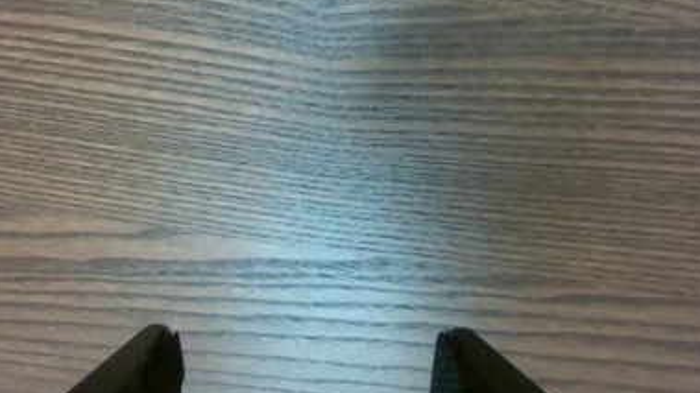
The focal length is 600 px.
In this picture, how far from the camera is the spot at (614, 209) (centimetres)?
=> ~20.0 cm
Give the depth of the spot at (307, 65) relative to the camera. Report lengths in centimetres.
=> ~18.9 cm
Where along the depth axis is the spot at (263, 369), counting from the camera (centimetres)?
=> ~24.9 cm
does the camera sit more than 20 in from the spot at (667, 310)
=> no
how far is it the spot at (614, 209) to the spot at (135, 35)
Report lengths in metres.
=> ~0.166 m
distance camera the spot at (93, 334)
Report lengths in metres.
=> ~0.252 m
